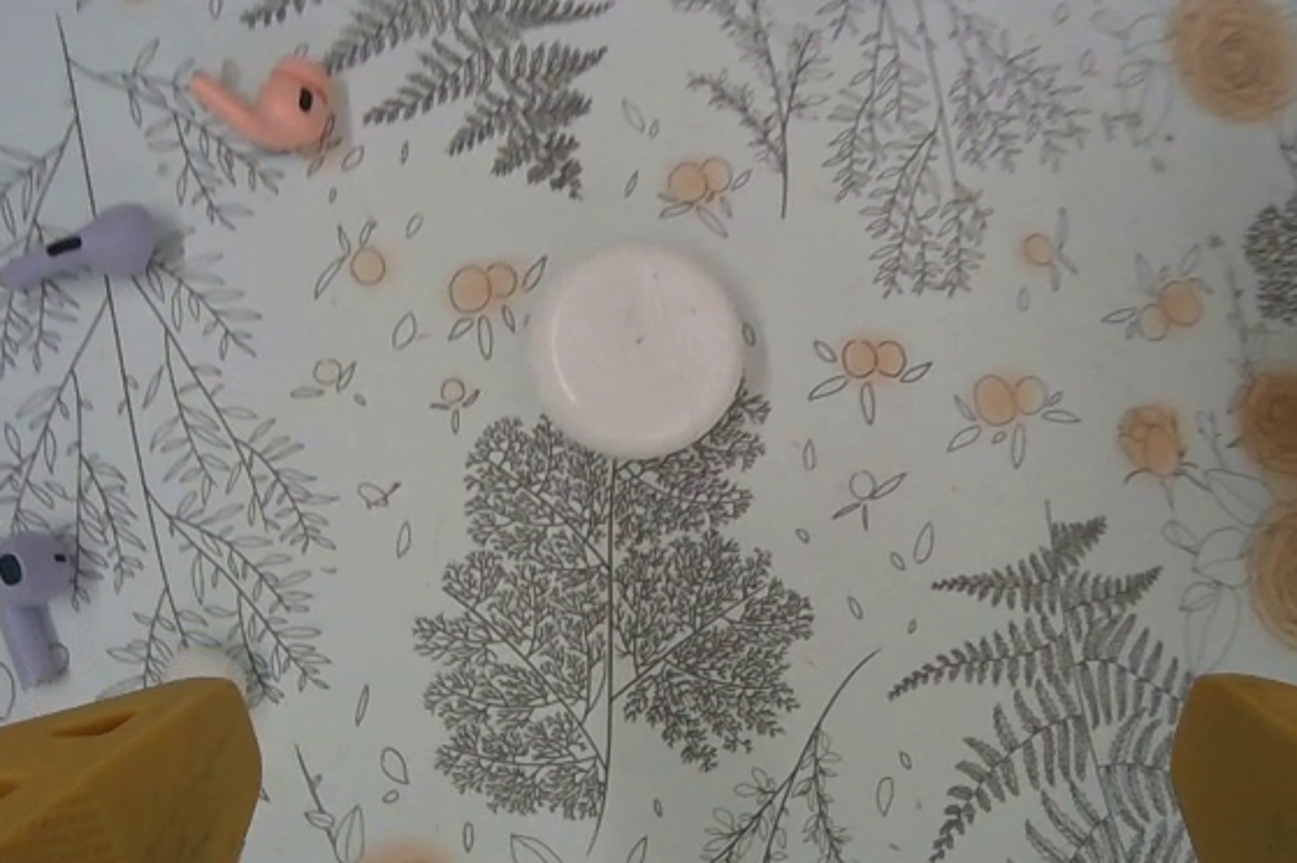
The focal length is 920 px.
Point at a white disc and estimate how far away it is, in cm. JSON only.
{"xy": [639, 346], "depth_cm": 20.2}
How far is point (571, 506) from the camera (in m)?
0.214
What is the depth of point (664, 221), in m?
0.227
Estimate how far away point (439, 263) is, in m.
0.218
